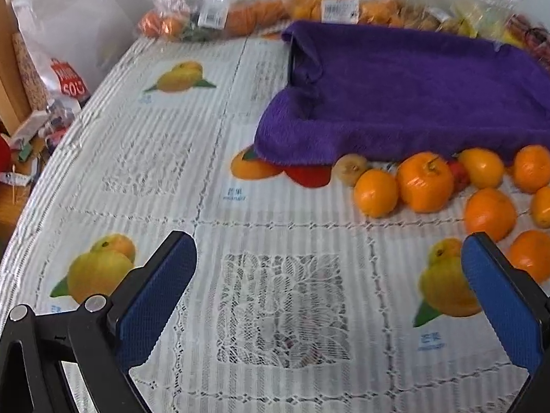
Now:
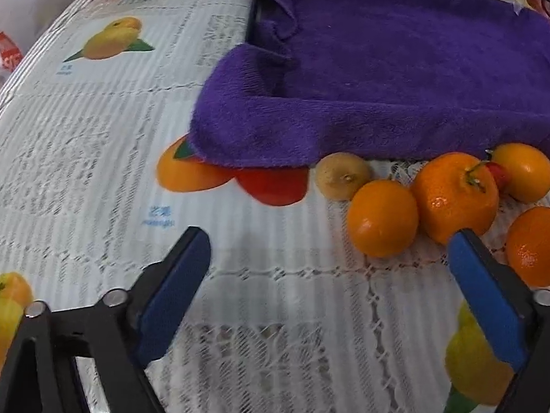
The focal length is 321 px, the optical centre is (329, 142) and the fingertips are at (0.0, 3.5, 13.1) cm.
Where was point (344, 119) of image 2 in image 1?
[353, 133]
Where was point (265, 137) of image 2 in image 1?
[304, 145]
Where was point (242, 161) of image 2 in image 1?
[290, 160]
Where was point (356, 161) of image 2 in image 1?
[362, 159]
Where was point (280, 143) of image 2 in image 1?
[314, 149]
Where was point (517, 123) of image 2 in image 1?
[475, 134]
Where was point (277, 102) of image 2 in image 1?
[311, 123]
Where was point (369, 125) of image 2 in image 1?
[369, 136]
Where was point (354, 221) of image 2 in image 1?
[357, 195]
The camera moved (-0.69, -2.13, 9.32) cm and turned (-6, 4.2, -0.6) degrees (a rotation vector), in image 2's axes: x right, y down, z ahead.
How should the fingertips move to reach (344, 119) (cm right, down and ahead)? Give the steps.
In image 1: (353, 133)
Lens distortion: small
With the camera's turn undone = (353, 133) rotated by (6, -4.2, 0.6) degrees = (330, 99)
Parallax in y = 99 − 119 = -20 px
Pixels from centre = 99 − 142 = -43 px
Depth = (focal length × move down − pixels from centre × move ahead) / parallax = (321 × (-2.13) − (-43) × 9.32) / (-20) = (-683.73 − (-400.76)) / (-20) = -282.97 / (-20) = 14.1 cm
Right of the camera = (x − centre x) × depth / focal length = (344 − 329) × 14.1 / 321 = 0.7 cm
Down from the camera = (y − centre y) × depth / focal length = (119 − 142) × 14.1 / 321 = -1.0 cm
From the fingertips = (right, down, depth) − fingertips = (0.7, -1.0, 14.1) − (0.0, 3.5, 13.1) = (0.7, -4.5, 1.0) cm
Between the fingers? no
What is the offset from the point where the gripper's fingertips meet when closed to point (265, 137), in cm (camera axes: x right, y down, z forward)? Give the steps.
In image 1: (304, 145)
Lens distortion: small
With the camera's turn undone = (304, 145) rotated by (6, -4.2, 0.6) degrees = (280, 111)
Parallax in y = 111 − 137 = -26 px
Pixels from centre = 111 − 142 = -31 px
Depth = (focal length × move down − pixels from centre × move ahead) / parallax = (321 × (-2.13) − (-31) × 9.32) / (-26) = (-683.73 − (-288.92)) / (-26) = -394.81 / (-26) = 15.2 cm
Right of the camera = (x − centre x) × depth / focal length = (265 − 329) × 15.2 / 321 = -3.0 cm
Down from the camera = (y − centre y) × depth / focal length = (137 − 142) × 15.2 / 321 = -0.2 cm
From the fingertips = (right, down, depth) − fingertips = (-3.0, -0.2, 15.2) − (0.0, 3.5, 13.1) = (-3.0, -3.7, 2.1) cm
Between the fingers? no
